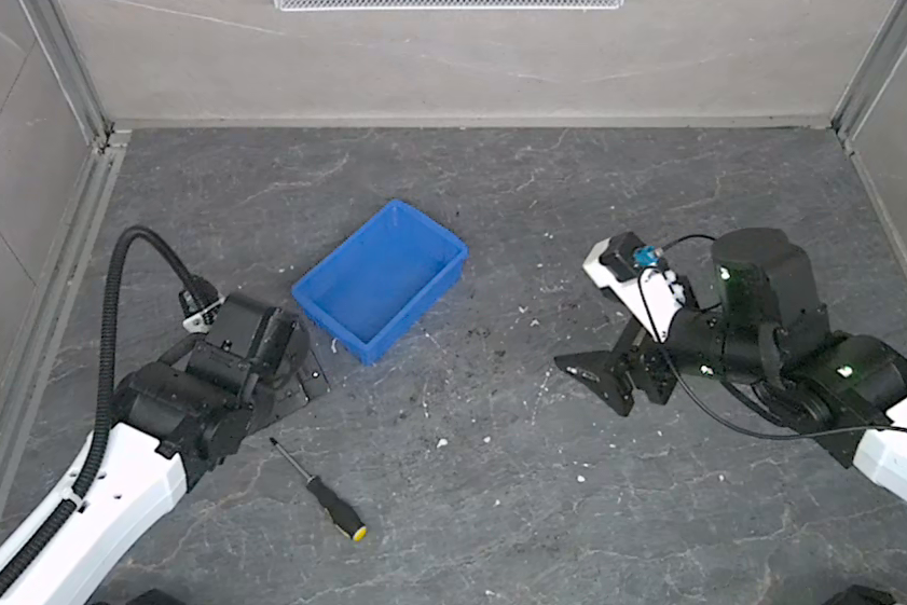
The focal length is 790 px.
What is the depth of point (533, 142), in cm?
121.9
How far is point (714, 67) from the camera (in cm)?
119.6
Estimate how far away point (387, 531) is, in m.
0.847
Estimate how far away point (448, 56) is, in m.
1.178
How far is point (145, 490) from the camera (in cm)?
50.5
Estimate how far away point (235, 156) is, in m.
1.193
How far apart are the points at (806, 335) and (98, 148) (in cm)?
108.1
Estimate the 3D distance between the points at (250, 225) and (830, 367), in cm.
78.2
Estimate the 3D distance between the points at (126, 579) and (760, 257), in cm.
70.8
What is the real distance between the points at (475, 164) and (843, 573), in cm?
68.2
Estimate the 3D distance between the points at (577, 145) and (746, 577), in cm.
62.8
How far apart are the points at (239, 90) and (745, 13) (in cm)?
76.1
